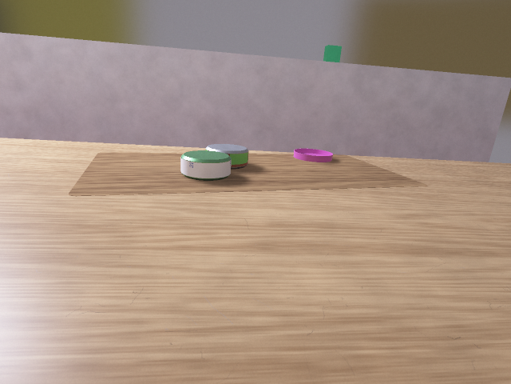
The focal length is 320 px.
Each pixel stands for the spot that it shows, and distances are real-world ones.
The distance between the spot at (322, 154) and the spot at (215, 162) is 37.6 centimeters.
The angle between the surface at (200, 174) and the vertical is 1°.
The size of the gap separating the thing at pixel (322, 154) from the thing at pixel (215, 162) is 22.6 centimeters.
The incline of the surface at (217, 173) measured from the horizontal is 90°.
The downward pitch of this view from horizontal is 18°.
